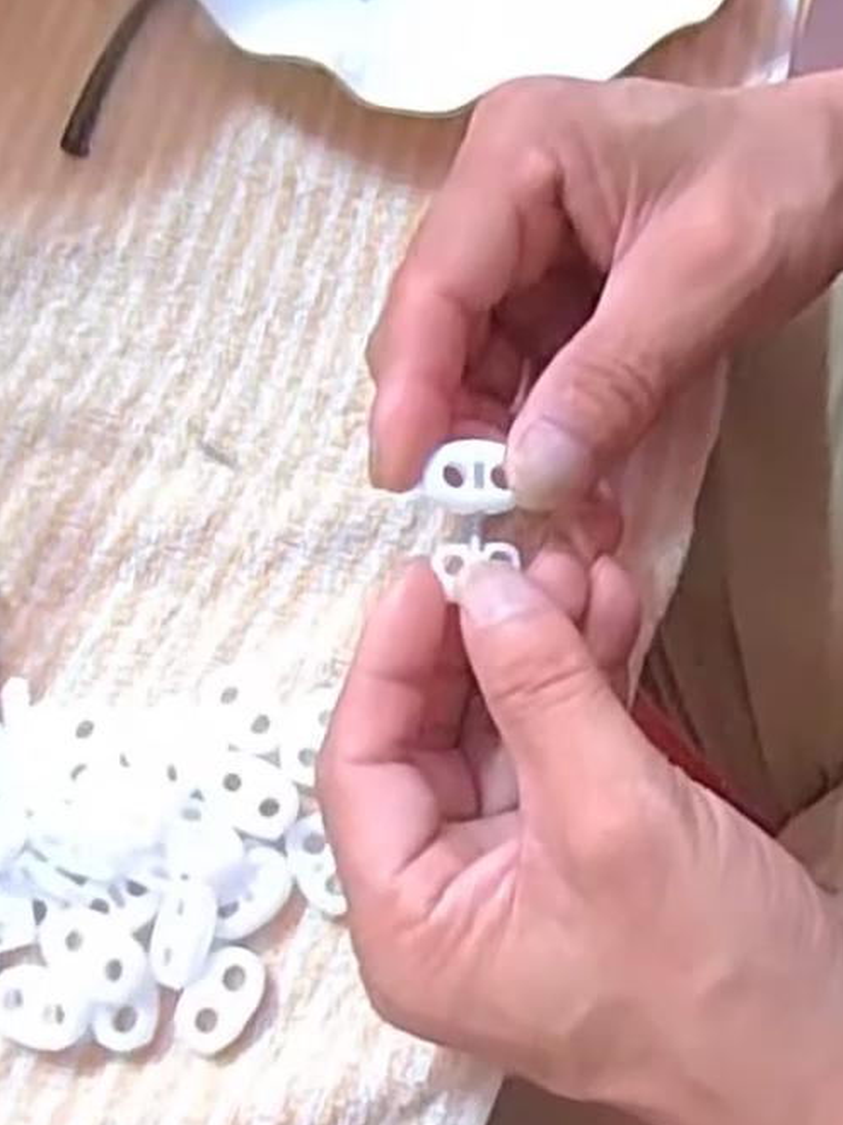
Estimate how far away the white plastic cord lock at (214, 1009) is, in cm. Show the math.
Edge pixels: (259, 956), (186, 1046)
Real span: about 2.5 cm
Apparent span = sqrt((259 - 186)^2 + (1046 - 956)^2) = 116 px
Focal length: about 1230 px
Distance = focal length * real span / apparent span = 1230 * 2.5 / 116 = 26.5 cm
